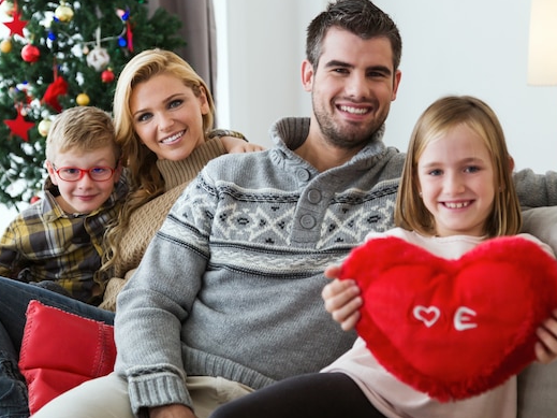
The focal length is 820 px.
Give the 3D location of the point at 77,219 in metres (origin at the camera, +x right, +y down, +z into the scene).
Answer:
(-0.60, 0.03, 2.45)

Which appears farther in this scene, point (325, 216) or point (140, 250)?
point (140, 250)

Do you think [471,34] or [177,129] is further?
[471,34]

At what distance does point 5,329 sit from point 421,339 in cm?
131

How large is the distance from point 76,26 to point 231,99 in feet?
5.08

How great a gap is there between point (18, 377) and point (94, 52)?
1.64 m

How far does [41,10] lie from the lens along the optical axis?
339cm

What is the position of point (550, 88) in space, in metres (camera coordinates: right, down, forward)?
(1.27, -0.56, 3.84)

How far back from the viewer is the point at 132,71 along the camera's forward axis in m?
2.43

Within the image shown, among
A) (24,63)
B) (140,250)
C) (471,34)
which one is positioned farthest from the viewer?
(471,34)

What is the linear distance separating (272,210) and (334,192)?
0.49ft

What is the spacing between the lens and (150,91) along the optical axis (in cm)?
245

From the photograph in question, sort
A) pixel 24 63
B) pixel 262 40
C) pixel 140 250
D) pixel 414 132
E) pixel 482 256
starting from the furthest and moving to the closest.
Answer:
pixel 262 40, pixel 24 63, pixel 140 250, pixel 414 132, pixel 482 256

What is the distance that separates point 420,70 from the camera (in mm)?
4531

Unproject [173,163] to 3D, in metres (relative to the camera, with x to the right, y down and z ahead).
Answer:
(-0.32, -0.14, 2.47)

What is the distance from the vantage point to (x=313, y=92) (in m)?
2.00

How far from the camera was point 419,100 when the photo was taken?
458 cm

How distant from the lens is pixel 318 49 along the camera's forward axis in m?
2.00

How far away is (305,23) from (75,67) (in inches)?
78.6

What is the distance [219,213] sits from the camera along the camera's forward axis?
6.27 feet

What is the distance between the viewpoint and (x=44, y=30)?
336 cm

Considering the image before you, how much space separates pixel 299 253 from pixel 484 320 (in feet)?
1.95

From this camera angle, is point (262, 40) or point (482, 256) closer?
point (482, 256)
